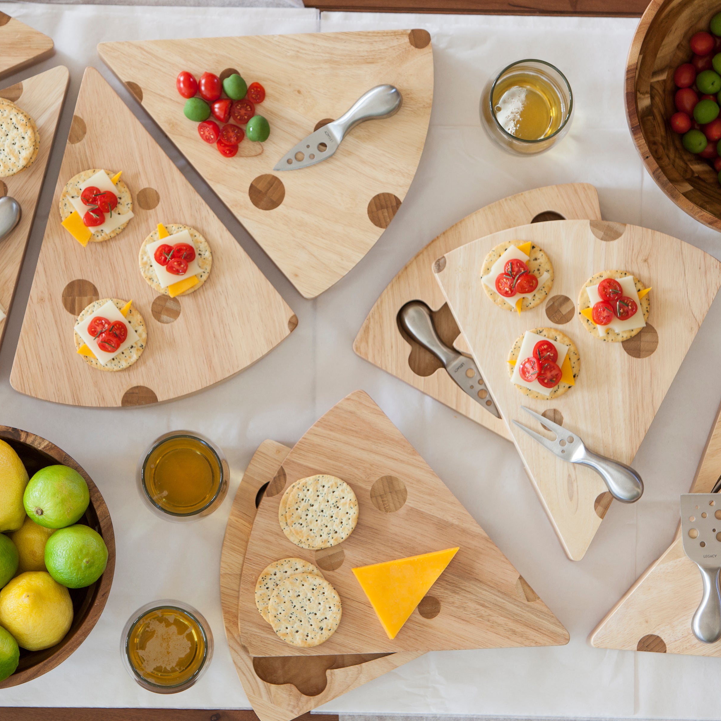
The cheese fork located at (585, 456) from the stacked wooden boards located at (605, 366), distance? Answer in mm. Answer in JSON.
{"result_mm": 86}
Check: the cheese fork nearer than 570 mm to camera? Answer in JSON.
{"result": false}
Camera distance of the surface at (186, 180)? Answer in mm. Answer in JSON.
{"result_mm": 816}
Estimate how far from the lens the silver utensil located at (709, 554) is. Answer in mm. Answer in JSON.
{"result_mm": 800}
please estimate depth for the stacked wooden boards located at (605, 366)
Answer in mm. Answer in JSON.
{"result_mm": 801}
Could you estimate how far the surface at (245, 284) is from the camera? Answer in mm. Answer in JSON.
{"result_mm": 815}
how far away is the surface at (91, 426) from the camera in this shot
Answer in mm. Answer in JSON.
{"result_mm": 833}
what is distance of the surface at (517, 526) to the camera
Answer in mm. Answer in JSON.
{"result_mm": 836}
